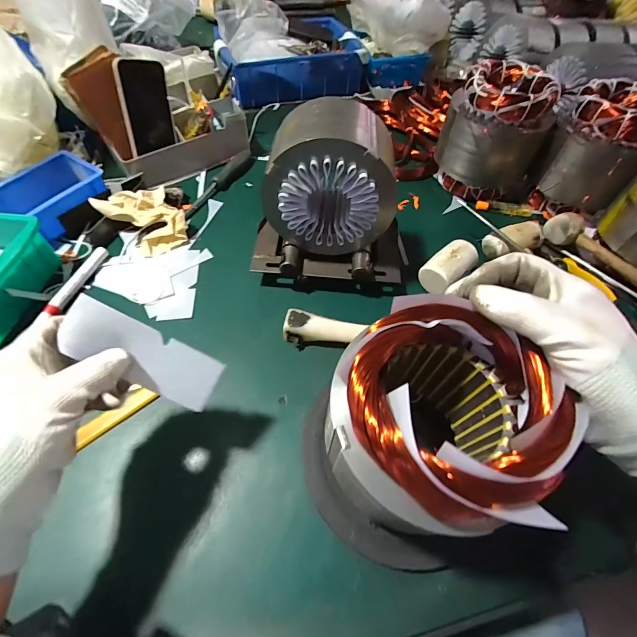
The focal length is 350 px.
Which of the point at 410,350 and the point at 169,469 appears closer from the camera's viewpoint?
the point at 410,350

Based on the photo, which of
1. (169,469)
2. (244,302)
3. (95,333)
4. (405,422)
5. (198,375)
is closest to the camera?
(405,422)

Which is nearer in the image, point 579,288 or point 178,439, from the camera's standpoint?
point 579,288

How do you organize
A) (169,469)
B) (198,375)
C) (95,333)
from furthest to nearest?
(169,469), (198,375), (95,333)

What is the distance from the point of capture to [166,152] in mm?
580

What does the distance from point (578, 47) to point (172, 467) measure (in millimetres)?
1018

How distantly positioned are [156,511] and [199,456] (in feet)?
0.190

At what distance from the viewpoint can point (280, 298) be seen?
471mm

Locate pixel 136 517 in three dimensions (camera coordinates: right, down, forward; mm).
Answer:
(-166, 181, 317)

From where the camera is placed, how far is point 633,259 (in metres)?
0.485

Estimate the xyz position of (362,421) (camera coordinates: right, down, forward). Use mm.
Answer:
(25, 58, 199)

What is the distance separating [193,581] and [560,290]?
0.366m

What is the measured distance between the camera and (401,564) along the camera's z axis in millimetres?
301

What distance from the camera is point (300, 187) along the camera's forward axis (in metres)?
0.376

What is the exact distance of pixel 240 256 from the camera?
50.9cm

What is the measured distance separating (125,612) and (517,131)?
0.696m

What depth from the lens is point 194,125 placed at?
22.92 inches

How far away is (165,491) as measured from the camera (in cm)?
33.4

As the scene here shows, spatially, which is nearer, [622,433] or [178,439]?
[622,433]

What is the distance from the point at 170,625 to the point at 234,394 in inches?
7.80

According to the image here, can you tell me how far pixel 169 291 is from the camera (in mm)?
468

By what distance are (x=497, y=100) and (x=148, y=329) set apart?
1.773 ft

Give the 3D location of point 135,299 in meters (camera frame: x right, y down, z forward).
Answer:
(-0.240, -0.025, 0.458)
